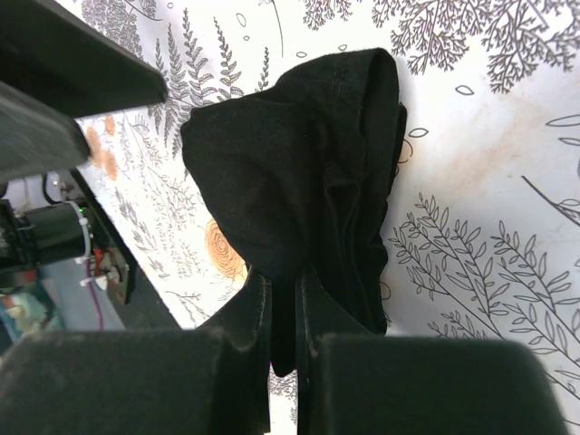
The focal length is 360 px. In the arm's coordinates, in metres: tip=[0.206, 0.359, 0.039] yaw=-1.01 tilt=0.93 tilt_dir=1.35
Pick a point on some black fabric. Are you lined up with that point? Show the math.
Black fabric: at (291, 162)
Where the gripper would land if it went straight down: (325, 251)
Error right in the picture ≈ 0.012 m, after correcting for the viewing angle (in raw pixels, the point is left of the landing spot)
Error up in the picture ≈ 0.045 m
Picture right, in the arm's axes = (cos(yaw), sin(yaw)) = (cos(-1.01), sin(-1.01)) = (0.532, -0.847)
Picture up, in the arm's axes = (-sin(yaw), cos(yaw)) = (0.847, 0.532)
Move = error right × picture right + error up × picture up = 0.012 × (0.532, -0.847) + 0.045 × (0.847, 0.532) = (0.044, 0.014) m
Target = tip + move = (0.206, 0.359) + (0.044, 0.014) = (0.250, 0.373) m
Length of the move = √(0.044² + 0.014²) = 0.046 m
Lined up (within 0.02 m)? 0.046 ≥ 0.02, so no
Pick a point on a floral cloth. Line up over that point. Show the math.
Floral cloth: at (482, 226)
Where the gripper would land if it went straight down: (325, 251)
Error right in the picture ≈ 0.066 m
Error up in the picture ≈ 0.026 m
Picture right, in the arm's axes = (cos(yaw), sin(yaw)) = (cos(-1.01), sin(-1.01)) = (0.532, -0.847)
Picture up, in the arm's axes = (-sin(yaw), cos(yaw)) = (0.847, 0.532)
Move = error right × picture right + error up × picture up = 0.066 × (0.532, -0.847) + 0.026 × (0.847, 0.532) = (0.057, -0.042) m
Target = tip + move = (0.206, 0.359) + (0.057, -0.042) = (0.263, 0.317) m
Length of the move = √(0.057² + (-0.042)²) = 0.071 m
Lined up before moving (within 0.02 m)? 0.071 ≥ 0.02, so no
